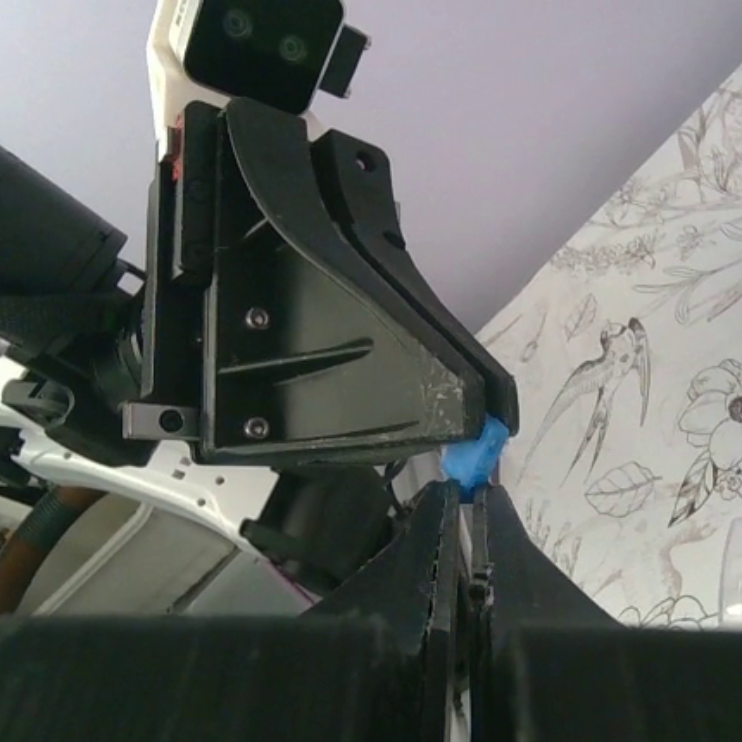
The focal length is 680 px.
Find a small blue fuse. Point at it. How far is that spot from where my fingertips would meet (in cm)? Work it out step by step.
Where the fingertips would meet: pixel (447, 500), depth ≈ 14.9 cm
Small blue fuse: pixel (477, 459), depth ≈ 13.9 cm
Forward = object depth - fingertip depth = 13.9 - 14.9 = -1.0 cm
Right of the fingertips ≈ 0.6 cm
Down from the fingertips ≈ -0.9 cm
Distance = √(forward² + right² + down²) = √((-1.0)² + 0.6² + (-0.9)²) = 1.5 cm
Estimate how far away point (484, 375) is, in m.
0.144
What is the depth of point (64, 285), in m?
0.231
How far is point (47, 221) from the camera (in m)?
0.226
